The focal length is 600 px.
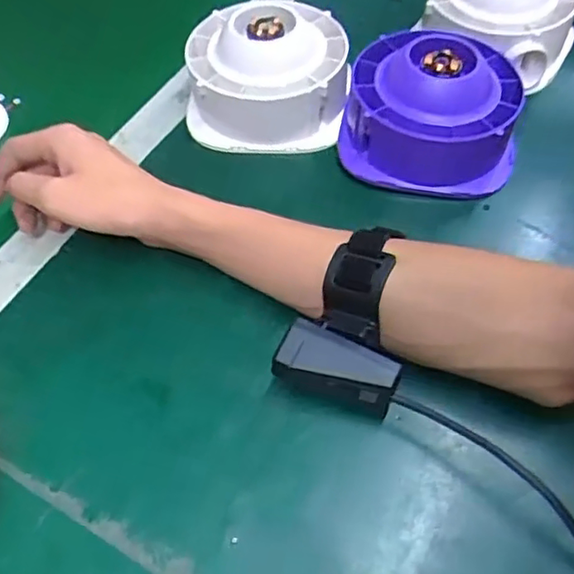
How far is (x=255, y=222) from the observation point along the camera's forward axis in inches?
14.86

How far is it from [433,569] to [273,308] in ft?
0.608

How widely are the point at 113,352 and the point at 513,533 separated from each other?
0.862ft

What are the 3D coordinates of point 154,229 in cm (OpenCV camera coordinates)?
(-8.5, -3.7, 39.1)

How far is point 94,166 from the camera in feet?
1.293

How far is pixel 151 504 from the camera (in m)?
0.329

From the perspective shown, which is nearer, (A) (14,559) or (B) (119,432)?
(A) (14,559)

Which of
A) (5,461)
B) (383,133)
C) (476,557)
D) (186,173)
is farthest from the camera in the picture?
(186,173)

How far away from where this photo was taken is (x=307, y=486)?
32.7 cm

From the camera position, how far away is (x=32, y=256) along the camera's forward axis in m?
0.437

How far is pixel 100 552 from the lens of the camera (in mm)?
315

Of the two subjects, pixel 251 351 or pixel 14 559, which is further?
pixel 251 351

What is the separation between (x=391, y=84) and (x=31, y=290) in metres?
0.295

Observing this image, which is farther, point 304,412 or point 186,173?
point 186,173

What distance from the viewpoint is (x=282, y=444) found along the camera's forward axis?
34.4 centimetres

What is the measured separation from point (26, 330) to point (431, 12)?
0.405 meters

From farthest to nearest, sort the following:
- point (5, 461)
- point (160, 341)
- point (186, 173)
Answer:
point (186, 173) → point (160, 341) → point (5, 461)

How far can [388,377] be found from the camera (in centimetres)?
32.3

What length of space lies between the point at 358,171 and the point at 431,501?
25.3 centimetres

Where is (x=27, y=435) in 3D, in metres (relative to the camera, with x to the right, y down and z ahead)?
(-0.153, 0.088, 0.357)

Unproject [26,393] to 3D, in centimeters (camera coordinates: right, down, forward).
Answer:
(-16.1, 6.6, 37.5)

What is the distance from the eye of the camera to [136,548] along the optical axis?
0.315 meters

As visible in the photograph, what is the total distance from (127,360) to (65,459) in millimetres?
70
